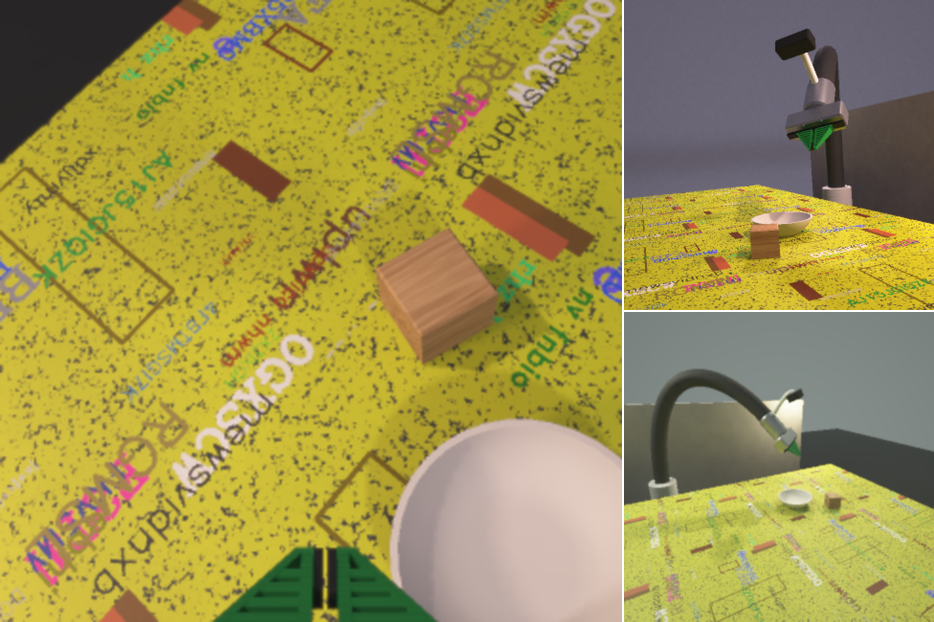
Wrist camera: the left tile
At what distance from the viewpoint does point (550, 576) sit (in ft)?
0.913

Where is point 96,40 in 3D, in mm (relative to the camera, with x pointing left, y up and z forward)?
(528, 664, 1685)

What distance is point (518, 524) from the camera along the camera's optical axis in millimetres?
288

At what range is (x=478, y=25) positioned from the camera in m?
0.401

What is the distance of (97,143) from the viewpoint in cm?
41.1

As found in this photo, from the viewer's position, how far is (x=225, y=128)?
0.401 m

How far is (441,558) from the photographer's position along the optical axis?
286 millimetres

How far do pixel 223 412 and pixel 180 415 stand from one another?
0.022 meters

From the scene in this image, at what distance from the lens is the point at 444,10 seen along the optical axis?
40.9 centimetres

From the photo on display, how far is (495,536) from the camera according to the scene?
287 mm

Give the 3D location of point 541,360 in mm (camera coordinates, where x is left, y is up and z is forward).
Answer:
(-108, -23, 317)

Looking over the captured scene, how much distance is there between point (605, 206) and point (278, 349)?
18.0 centimetres

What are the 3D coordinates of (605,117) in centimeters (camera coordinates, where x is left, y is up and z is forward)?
(-15.9, 10.4, 36.2)

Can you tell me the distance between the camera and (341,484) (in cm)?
31.0
